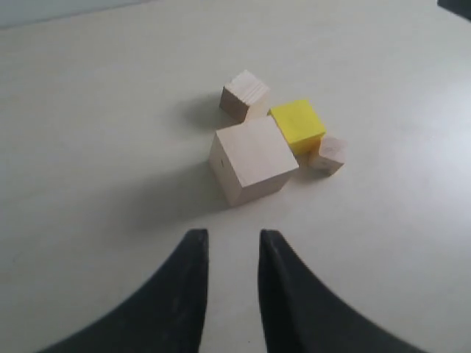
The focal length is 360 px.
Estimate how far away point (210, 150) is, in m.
0.484
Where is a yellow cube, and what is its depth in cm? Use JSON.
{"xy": [299, 124], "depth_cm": 49.0}
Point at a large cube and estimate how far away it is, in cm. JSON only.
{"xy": [252, 161], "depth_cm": 43.0}
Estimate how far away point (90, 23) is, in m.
0.589
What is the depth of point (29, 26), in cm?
56.6
